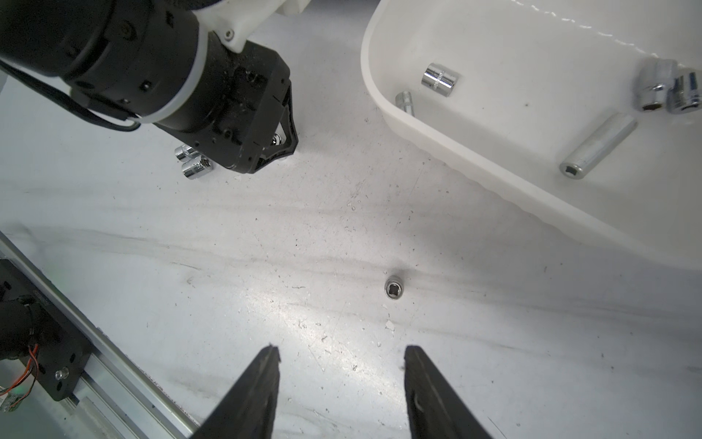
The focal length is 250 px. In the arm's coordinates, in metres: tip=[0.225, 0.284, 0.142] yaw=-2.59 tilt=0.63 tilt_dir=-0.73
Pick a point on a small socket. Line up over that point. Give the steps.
Small socket: pixel (394, 290)
Going straight down, the gripper lands at: (373, 301)
Gap right in the picture ≈ 0.019 m
Gap up in the picture ≈ 0.012 m
Picture right, in the arm's axes = (cos(yaw), sin(yaw)) = (cos(-2.59), sin(-2.59)) = (-0.852, -0.524)
Picture up, in the arm's axes = (-sin(yaw), cos(yaw)) = (0.524, -0.852)
Move = gap right · picture right + gap up · picture up = 0.019 · (-0.852, -0.524) + 0.012 · (0.524, -0.852) = (-0.010, -0.020) m
Goal = tip + move = (0.225, 0.284) + (-0.010, -0.020) = (0.215, 0.264) m
Distance to move = √((-0.010)² + (-0.020)²) = 0.022 m
Already lined up (within 0.02 m)? 0.022 ≥ 0.02, so no
